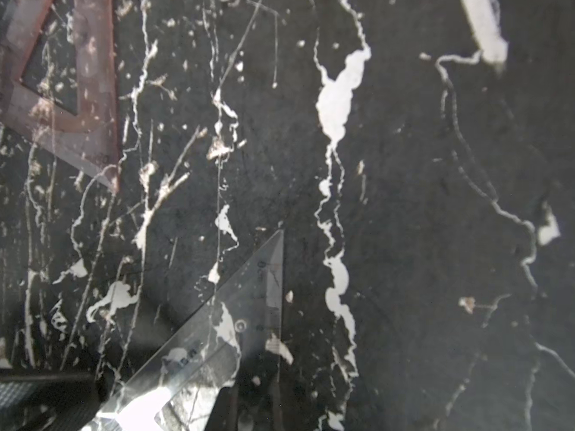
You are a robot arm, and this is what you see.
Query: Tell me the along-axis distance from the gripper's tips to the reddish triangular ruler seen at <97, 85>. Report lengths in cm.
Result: 4.4 cm
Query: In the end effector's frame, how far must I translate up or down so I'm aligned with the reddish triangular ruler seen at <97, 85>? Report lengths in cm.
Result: up 8.6 cm
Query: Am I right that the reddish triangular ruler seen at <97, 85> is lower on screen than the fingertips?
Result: no
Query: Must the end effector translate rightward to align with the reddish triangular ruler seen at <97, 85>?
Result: no
